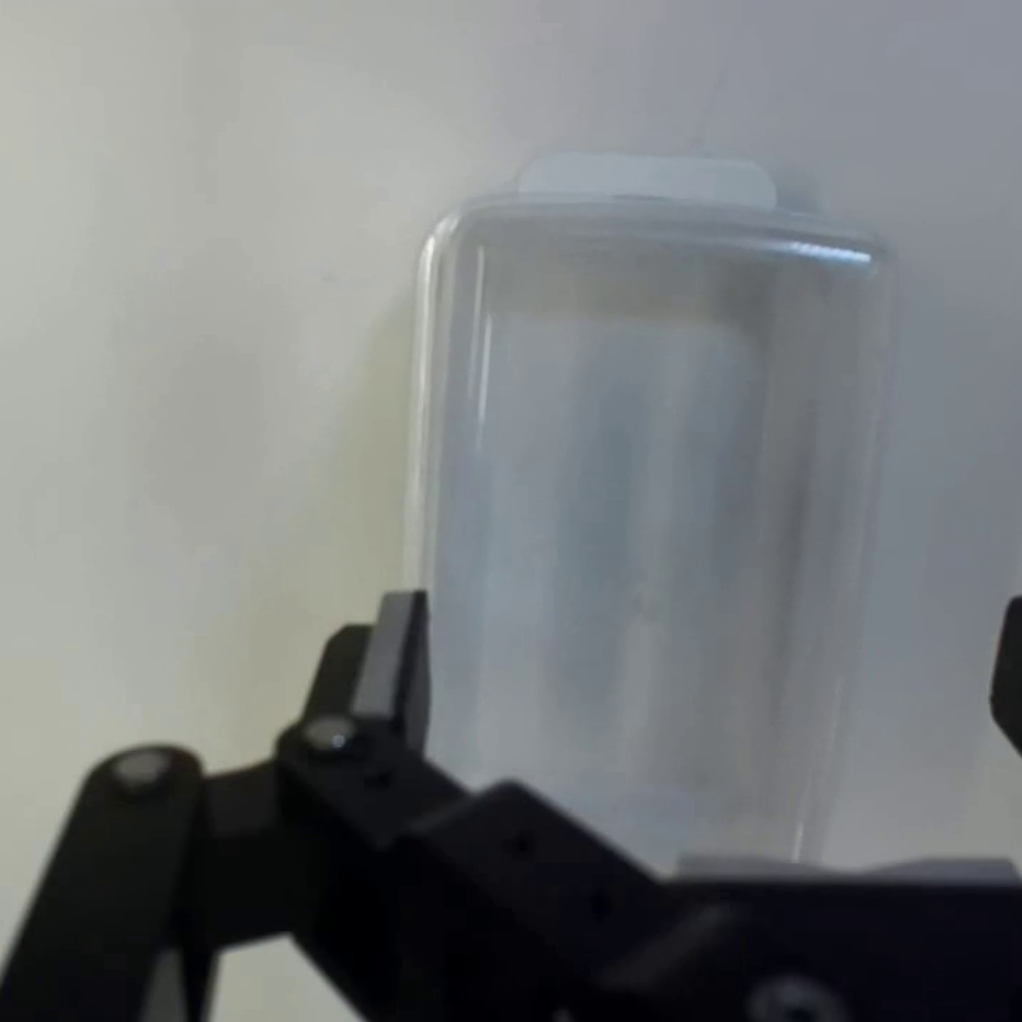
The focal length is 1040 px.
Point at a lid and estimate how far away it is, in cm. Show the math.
Location: (649, 178)
Edges: (408, 497), (868, 521)
Size in the image = sqrt((868 - 408)^2 + (521 - 497)^2) = 461 px
Real size: about 11.7 cm
Depth = focal length * real size / size in the image = 1040 * 11.7 / 461 = 26.4 cm
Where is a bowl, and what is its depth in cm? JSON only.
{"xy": [649, 456], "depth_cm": 26.0}
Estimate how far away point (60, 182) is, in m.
0.255
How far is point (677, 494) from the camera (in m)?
0.262
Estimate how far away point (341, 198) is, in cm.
25.3
